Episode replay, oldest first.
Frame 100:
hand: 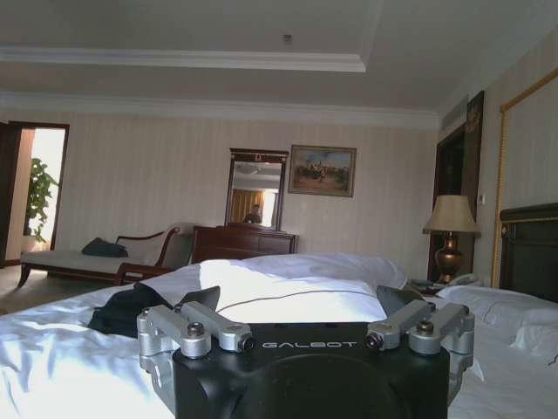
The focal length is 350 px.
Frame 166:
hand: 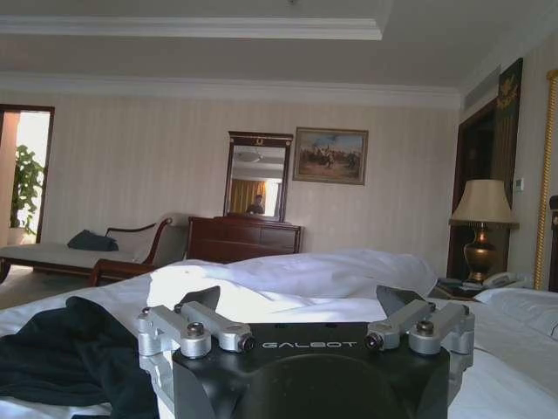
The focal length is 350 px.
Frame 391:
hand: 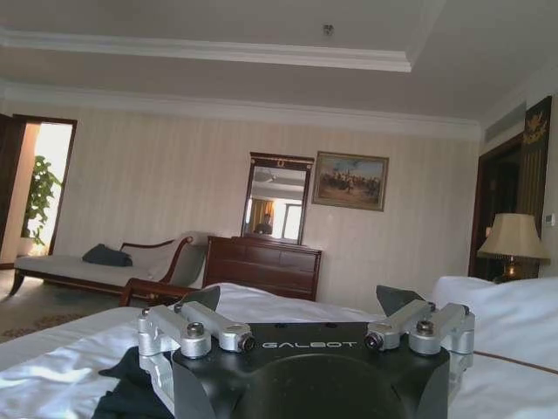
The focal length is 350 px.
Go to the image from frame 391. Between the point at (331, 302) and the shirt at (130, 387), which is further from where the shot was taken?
That would be the point at (331, 302).

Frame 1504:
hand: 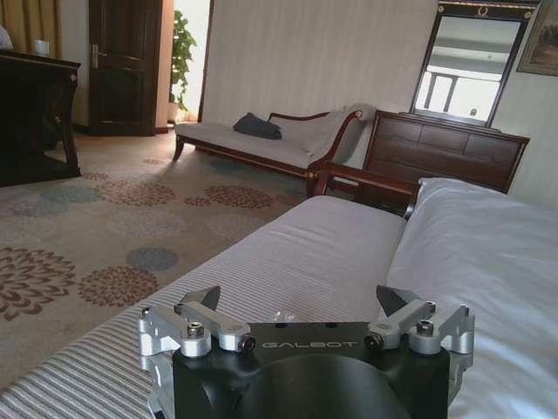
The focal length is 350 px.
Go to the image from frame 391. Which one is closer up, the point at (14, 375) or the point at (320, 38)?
It's the point at (14, 375).

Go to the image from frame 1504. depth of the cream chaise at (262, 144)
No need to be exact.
I'd estimate 3.1 m.

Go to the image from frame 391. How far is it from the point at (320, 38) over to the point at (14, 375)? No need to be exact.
Around 2.8 m.

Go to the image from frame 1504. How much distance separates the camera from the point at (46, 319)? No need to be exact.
It's 1.1 m away.

